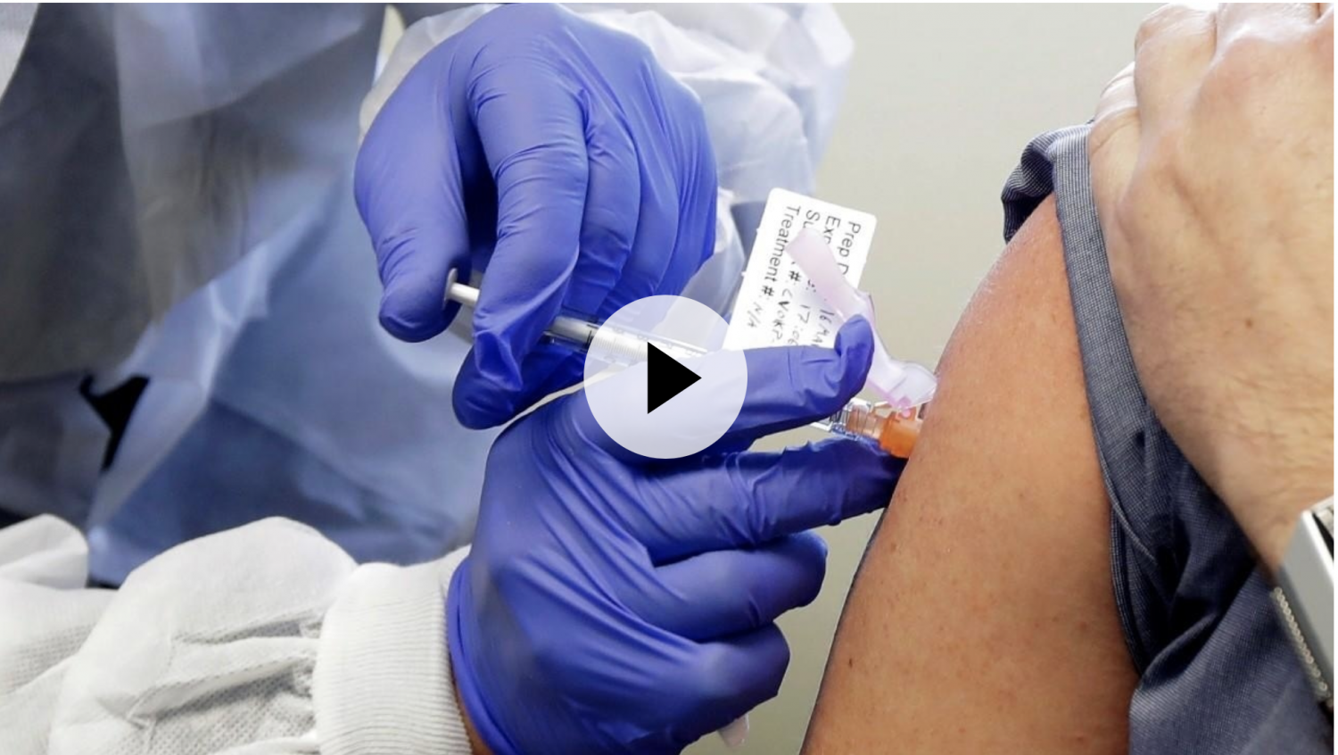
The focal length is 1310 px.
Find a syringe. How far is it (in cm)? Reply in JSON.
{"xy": [634, 351], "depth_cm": 33.9}
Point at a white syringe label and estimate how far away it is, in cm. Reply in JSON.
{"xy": [787, 284], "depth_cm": 32.8}
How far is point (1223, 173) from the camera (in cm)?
26.0
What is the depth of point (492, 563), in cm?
34.4
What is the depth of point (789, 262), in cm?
32.4
